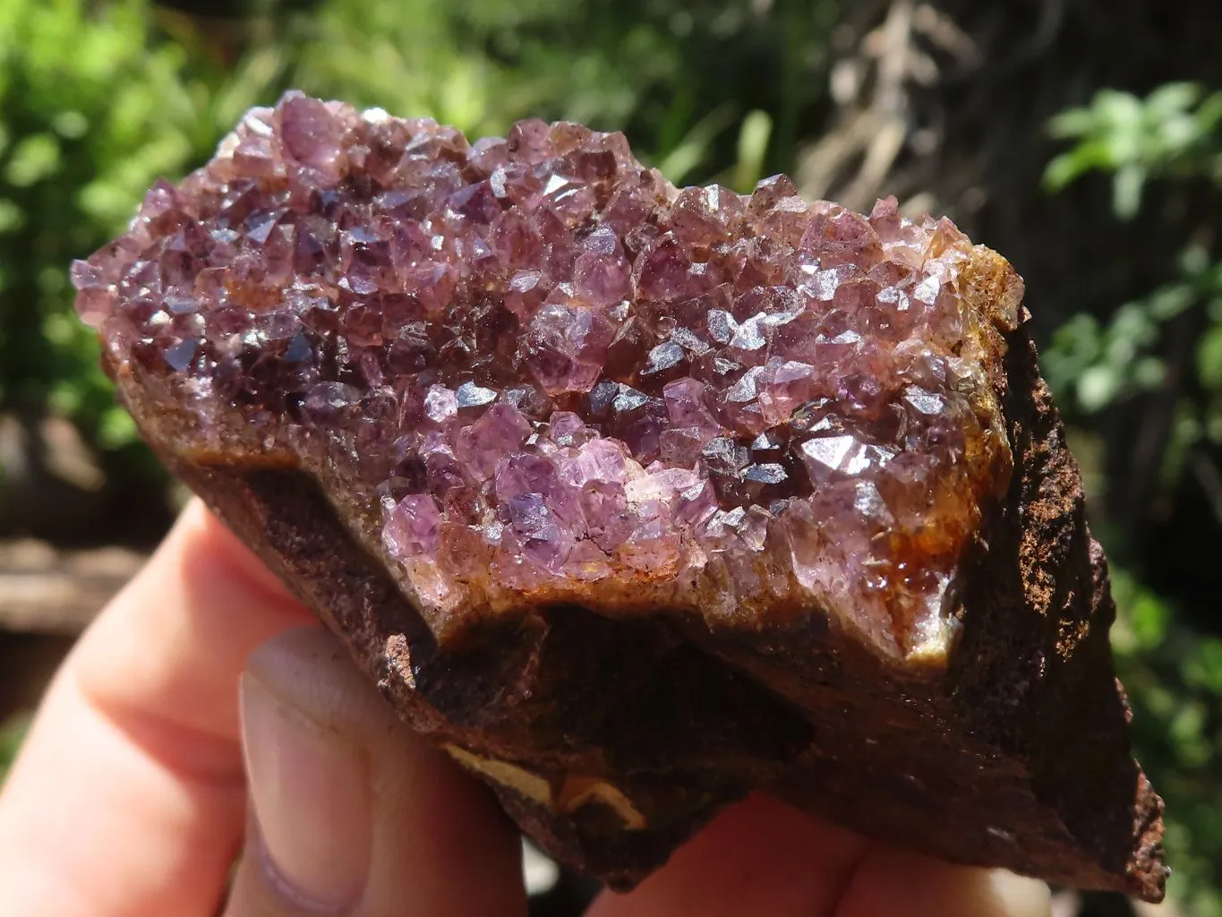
A gripper closing on the amethyst crystal specimen at <616, 467> needs an opening of about 5 cm.
Taking its longest dimension, the amethyst crystal specimen at <616, 467> measures about 9 cm.
